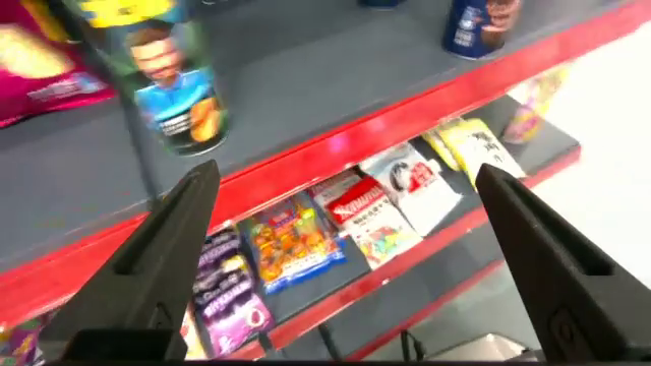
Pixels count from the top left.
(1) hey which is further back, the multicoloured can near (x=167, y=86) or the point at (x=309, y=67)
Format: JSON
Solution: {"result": "point at (x=309, y=67)"}
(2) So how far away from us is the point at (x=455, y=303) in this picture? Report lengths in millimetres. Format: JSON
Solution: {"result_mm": 1086}
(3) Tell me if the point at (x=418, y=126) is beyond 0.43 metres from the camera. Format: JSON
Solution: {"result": false}
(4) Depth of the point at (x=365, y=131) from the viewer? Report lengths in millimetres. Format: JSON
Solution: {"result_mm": 307}
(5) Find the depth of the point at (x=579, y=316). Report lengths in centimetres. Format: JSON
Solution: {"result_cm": 7.7}
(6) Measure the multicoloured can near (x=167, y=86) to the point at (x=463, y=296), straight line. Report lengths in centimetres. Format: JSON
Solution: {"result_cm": 111.9}
